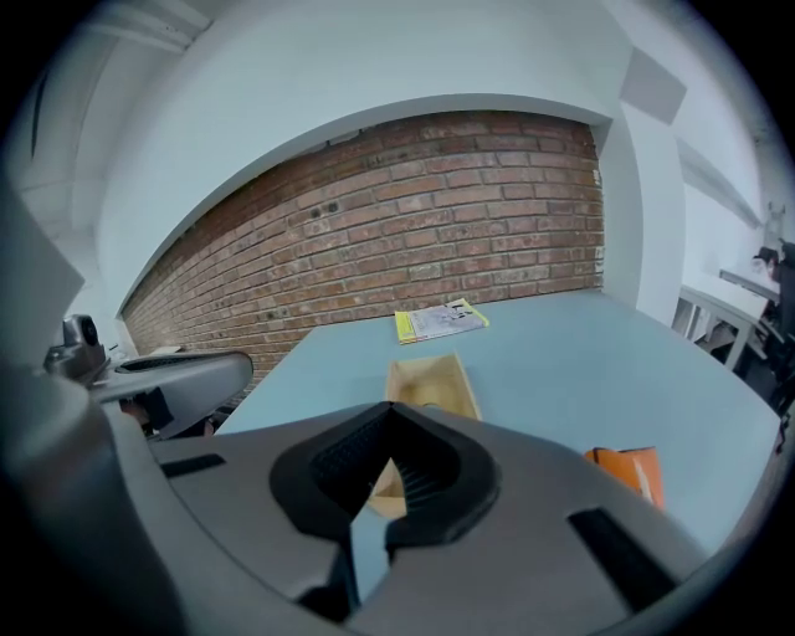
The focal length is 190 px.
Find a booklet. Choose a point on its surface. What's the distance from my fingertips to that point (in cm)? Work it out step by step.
Where the fingertips would meet: pixel (382, 401), depth ~ 10.7 cm
Booklet: pixel (456, 317), depth ~ 56.7 cm
Ahead = object depth - fingertip depth = 56.7 - 10.7 = 46.0 cm
Right of the fingertips ~ 20.0 cm
Down from the fingertips ~ -3.9 cm
Straight-line distance = sqrt(ahead**2 + right**2 + down**2) = sqrt(46.0**2 + 20.0**2 + (-3.9)**2) = 50.3 cm
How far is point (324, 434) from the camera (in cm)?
6.5
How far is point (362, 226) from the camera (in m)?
0.618
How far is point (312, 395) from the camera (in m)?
0.384
